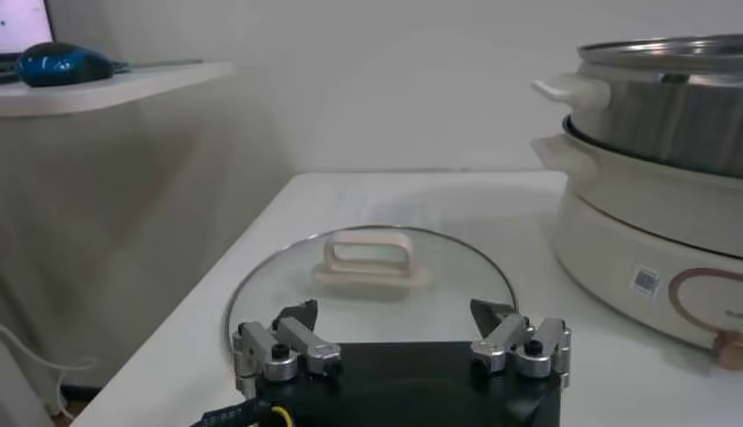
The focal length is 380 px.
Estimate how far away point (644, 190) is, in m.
0.288
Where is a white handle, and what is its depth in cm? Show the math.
Pixel: (574, 89)
Opposite edges: (536, 91), (610, 91)
Apparent size = 610 - 536 = 74 px
Physical size ≈ 5.8 cm
Depth = focal length · physical size / apparent size = 380 · 5.8 / 74 = 29.8 cm
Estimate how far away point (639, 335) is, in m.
0.320
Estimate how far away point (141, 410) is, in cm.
28.2
